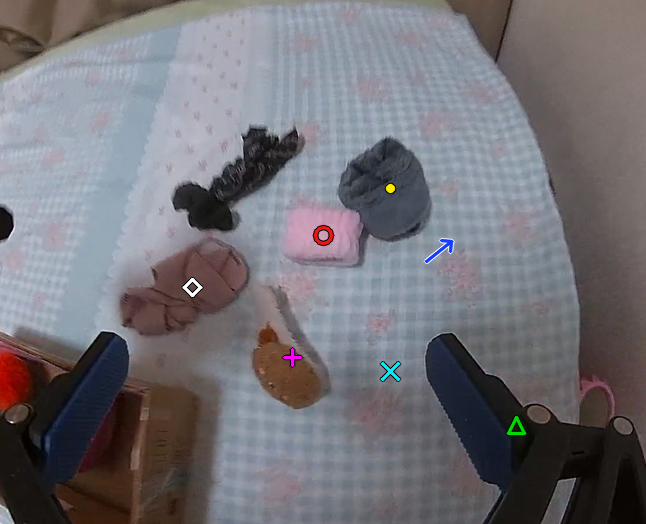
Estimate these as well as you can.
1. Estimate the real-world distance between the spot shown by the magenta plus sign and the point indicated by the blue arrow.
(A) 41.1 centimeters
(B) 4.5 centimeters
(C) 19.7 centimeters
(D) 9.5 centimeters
(C)
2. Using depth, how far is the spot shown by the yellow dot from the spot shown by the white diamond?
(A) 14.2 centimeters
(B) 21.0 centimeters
(B)
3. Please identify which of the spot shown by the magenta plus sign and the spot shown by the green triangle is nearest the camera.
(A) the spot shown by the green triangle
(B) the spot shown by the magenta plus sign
(A)
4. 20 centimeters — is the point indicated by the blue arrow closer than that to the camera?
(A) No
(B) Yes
(A)
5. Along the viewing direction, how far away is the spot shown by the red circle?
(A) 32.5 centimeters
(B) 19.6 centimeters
(A)
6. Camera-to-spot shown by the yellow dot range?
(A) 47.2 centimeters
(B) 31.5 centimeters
(B)
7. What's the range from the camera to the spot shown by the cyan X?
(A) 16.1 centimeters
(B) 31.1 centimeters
(B)
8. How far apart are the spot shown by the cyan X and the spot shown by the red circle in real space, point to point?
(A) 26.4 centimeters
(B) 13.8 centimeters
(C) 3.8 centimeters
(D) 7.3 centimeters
(B)
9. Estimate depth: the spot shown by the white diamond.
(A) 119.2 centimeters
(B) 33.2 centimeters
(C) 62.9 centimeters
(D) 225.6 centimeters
(B)
